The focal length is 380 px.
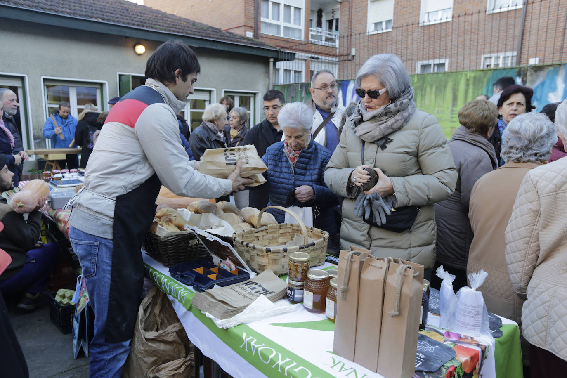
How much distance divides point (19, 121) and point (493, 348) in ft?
32.2

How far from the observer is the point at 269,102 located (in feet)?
13.7

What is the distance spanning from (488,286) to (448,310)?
0.73 meters

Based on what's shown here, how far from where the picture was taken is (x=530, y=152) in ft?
6.67

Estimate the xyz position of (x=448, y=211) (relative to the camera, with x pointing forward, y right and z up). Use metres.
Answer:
(2.79, 1.22, -0.16)

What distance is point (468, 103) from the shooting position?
2.88m

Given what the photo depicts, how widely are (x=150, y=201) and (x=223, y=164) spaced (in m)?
0.53

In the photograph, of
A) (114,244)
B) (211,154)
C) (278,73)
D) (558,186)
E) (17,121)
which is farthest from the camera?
(278,73)

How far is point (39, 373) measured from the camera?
2.71 metres

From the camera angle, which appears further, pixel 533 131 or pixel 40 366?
pixel 40 366

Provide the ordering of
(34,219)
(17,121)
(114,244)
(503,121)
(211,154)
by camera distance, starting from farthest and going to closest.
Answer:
1. (17,121)
2. (503,121)
3. (34,219)
4. (211,154)
5. (114,244)

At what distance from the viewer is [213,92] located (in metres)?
11.6

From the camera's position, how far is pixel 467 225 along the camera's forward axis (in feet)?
9.01

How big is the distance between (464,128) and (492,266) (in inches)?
47.1

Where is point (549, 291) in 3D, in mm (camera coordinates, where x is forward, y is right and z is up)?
(1474, 1036, -399)

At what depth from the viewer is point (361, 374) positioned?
1211 millimetres

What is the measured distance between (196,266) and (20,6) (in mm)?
8255

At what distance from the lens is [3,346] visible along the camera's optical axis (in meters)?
1.08

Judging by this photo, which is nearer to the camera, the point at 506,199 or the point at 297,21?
the point at 506,199

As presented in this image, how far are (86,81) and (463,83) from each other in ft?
28.5

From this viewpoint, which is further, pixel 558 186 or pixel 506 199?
pixel 506 199

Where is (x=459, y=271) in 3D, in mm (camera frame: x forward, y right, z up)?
(2785, 1295, -610)

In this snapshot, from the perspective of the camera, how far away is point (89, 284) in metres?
2.01
